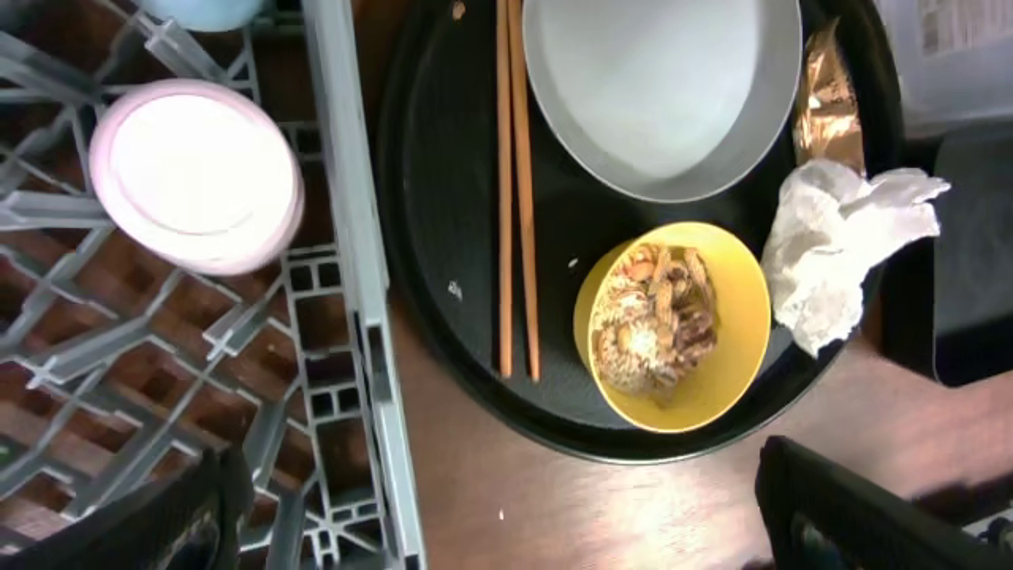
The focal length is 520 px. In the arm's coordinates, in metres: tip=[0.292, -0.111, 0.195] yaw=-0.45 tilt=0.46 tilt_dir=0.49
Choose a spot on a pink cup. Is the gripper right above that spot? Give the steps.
Pink cup: pixel (195, 174)
Where the gripper would land: (402, 315)
Offset right in the picture ~ -0.074 m
Offset up in the picture ~ 0.062 m
Picture right, in the arm's axes = (cos(yaw), sin(yaw)) = (cos(-0.45), sin(-0.45)) = (0.900, -0.435)
Picture up, in the arm's axes = (-sin(yaw), cos(yaw)) = (0.435, 0.900)
Move = offset right * picture right + offset up * picture up = -0.074 * (0.900, -0.435) + 0.062 * (0.435, 0.900) = (-0.040, 0.088) m
Target = tip + move = (0.292, -0.111) + (-0.040, 0.088) = (0.252, -0.023) m
Length of the move = sqrt((-0.040)**2 + 0.088**2) = 0.097 m
Lined up (within 0.02 m)? 0.097 >= 0.02, so no
